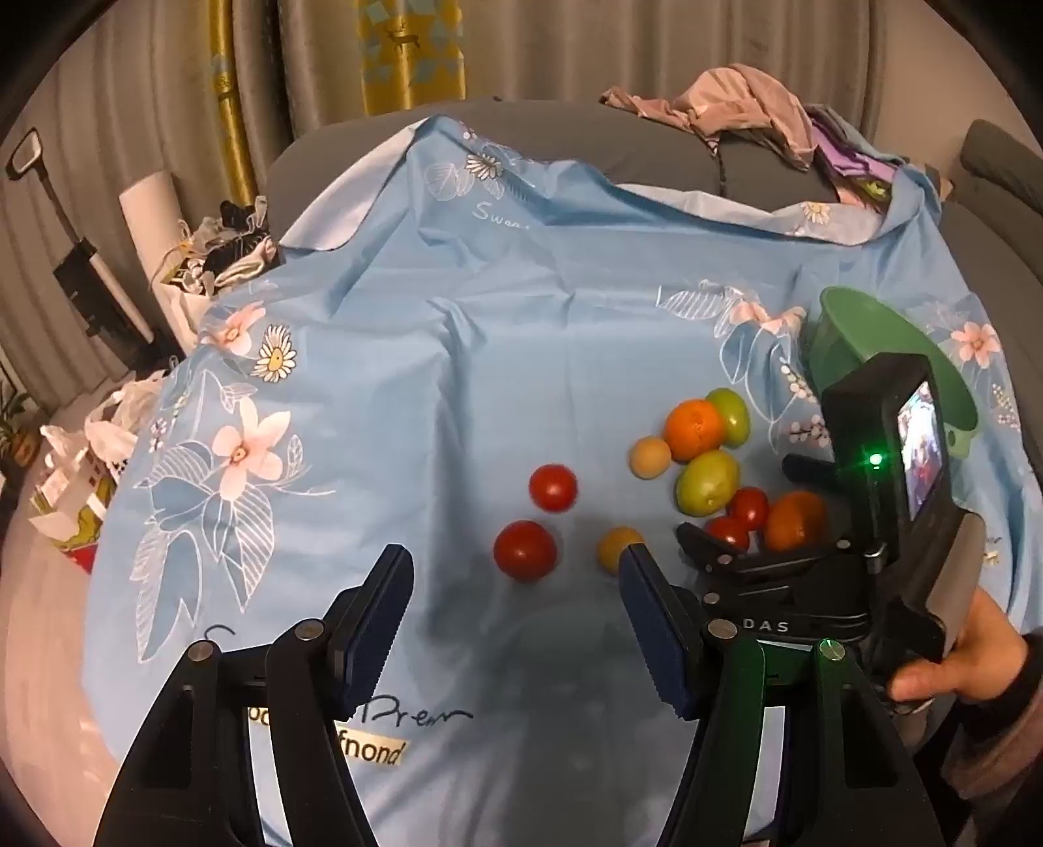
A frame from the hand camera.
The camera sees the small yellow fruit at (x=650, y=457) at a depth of 235 millimeters.
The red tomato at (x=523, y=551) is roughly 31 millimeters across.
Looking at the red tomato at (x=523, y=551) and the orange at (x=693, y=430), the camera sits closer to the red tomato.
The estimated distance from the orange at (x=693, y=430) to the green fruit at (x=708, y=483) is 36 millimeters.
